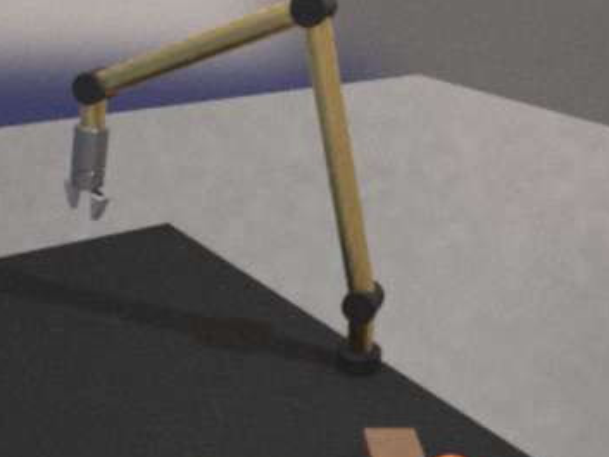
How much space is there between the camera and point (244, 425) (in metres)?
1.37

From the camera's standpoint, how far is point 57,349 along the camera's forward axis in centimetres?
154.4

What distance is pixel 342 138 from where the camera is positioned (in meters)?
1.42

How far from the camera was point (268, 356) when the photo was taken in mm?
1568

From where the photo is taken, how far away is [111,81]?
151.7 cm

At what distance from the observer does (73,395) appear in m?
1.42

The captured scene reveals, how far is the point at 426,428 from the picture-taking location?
139.9 centimetres

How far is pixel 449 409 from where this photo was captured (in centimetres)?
145.2
